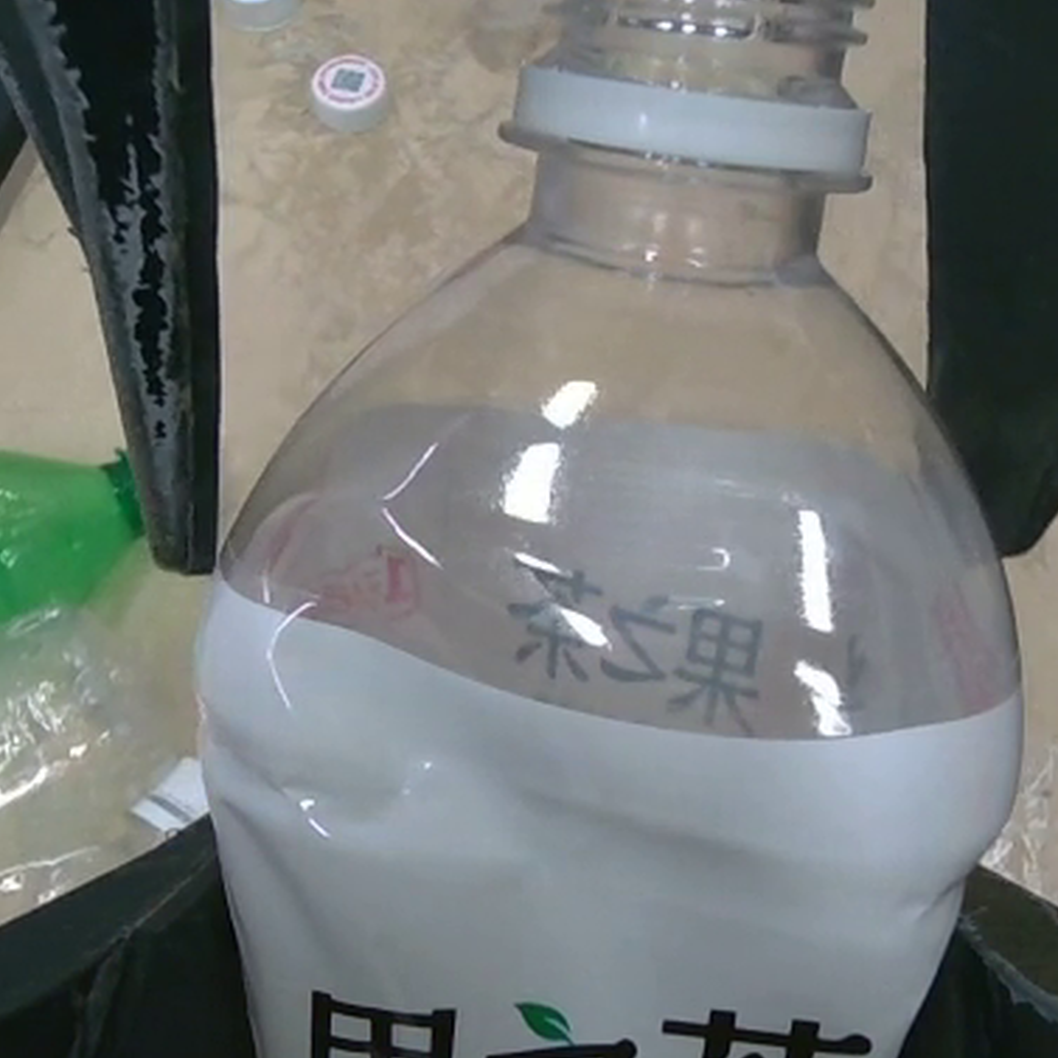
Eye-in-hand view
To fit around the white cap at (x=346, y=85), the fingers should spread 31 millimetres.
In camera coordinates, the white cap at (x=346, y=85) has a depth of 430 millimetres.
